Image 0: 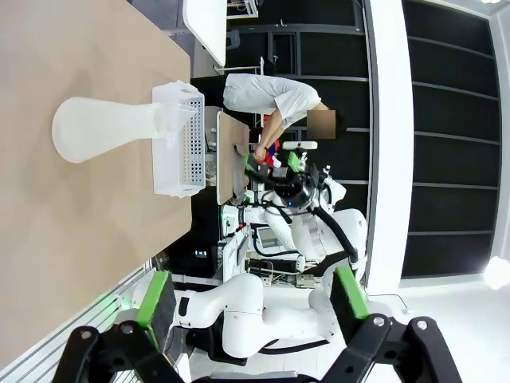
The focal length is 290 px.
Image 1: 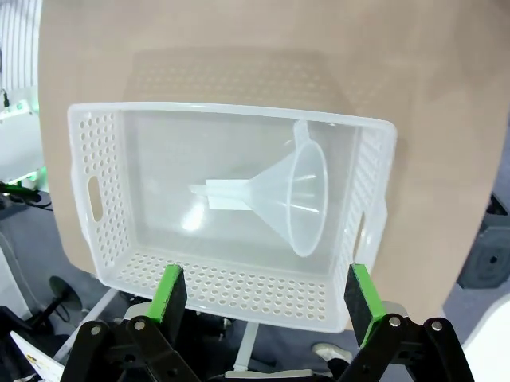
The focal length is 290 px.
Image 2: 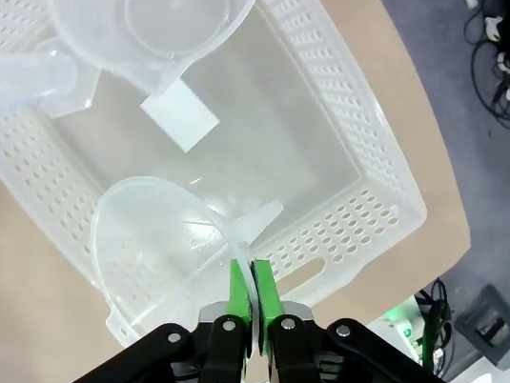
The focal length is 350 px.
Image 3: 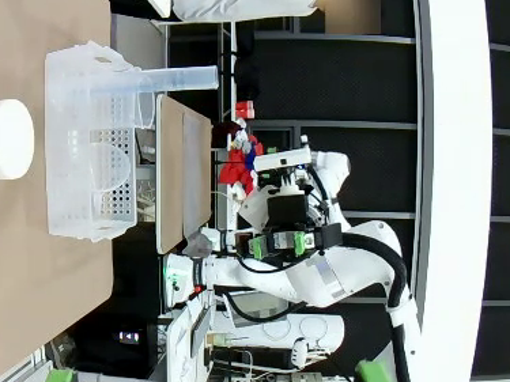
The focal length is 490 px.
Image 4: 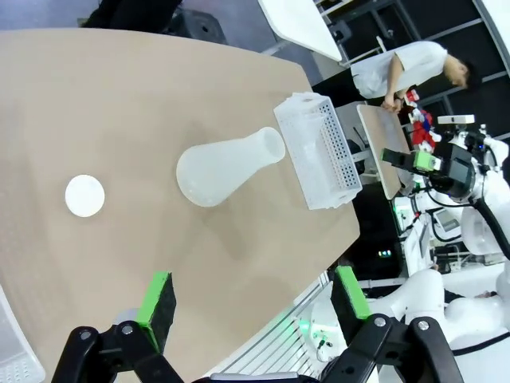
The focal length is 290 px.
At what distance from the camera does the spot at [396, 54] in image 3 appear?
467 cm, roughly.
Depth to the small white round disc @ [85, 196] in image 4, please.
Looks like 32 cm.
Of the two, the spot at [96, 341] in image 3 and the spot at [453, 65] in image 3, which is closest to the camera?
Going with the spot at [96, 341] in image 3.
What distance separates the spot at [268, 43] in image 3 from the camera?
Close to 475 cm.
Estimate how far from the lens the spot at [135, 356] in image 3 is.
The spot at [135, 356] in image 3 sits about 271 cm away.
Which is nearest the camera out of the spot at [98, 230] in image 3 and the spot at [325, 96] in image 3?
The spot at [98, 230] in image 3.
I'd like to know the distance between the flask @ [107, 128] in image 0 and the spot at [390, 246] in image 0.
Straight line: 473 cm.
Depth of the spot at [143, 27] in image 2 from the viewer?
Somewhere near 22 cm.
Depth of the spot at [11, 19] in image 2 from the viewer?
The spot at [11, 19] in image 2 sits about 17 cm away.
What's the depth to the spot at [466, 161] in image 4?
The camera is 39 cm from the spot at [466, 161] in image 4.
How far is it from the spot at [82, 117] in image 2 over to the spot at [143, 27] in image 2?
About 8 cm apart.
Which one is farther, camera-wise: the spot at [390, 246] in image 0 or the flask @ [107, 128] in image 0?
Probably the spot at [390, 246] in image 0.
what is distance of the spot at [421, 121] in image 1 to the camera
About 25 cm from the camera.
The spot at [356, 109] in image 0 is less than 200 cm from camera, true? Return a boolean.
false
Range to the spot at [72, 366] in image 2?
The spot at [72, 366] in image 2 sits about 33 cm away.
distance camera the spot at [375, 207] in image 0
Somewhere near 430 cm.
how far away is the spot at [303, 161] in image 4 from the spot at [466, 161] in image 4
It comes to 38 cm.
